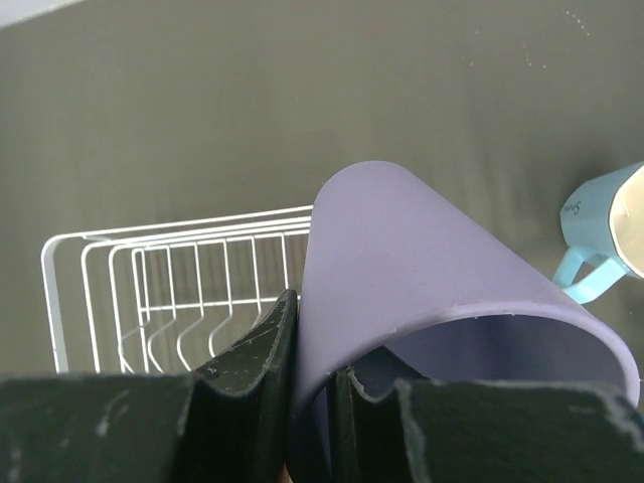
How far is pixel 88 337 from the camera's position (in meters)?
0.44

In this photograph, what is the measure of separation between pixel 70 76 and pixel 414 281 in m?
0.49

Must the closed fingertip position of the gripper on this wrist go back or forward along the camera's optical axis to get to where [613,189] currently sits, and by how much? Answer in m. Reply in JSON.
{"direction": "forward", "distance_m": 0.103}

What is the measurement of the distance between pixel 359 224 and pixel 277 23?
0.34m

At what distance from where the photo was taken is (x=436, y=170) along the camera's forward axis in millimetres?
368

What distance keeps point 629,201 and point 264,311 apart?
0.34 metres

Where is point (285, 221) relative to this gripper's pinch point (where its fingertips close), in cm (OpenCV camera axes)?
(-3.2, -4.3, 24.0)

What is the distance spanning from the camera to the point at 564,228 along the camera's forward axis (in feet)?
1.06

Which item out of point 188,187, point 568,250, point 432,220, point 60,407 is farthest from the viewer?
point 188,187

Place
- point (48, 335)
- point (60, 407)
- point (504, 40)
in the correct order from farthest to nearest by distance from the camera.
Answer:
point (48, 335) → point (504, 40) → point (60, 407)

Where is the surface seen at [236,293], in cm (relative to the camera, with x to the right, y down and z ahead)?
(-8.7, 4.9, 40.2)

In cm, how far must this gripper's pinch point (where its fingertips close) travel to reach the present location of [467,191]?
26.4

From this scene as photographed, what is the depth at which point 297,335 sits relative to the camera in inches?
4.39

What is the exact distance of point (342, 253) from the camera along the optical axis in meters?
0.11

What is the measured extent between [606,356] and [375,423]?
0.245 feet

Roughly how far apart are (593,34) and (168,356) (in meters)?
0.51

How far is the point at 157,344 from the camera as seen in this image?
422 mm

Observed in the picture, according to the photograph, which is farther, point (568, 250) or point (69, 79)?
point (69, 79)

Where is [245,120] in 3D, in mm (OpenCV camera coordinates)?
(-78, -126, 398)

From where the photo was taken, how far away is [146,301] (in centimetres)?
41.5

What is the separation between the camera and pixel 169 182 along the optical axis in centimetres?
41.4

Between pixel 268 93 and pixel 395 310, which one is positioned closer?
pixel 395 310

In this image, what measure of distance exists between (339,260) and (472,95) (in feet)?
1.03

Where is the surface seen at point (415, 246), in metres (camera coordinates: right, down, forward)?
(0.024, 0.000, 0.102)

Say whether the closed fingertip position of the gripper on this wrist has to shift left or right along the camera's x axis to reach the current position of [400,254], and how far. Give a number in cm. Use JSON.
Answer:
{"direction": "right", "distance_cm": 2.4}

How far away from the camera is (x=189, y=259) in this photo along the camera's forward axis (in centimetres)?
41.0

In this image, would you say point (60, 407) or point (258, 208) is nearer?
point (60, 407)
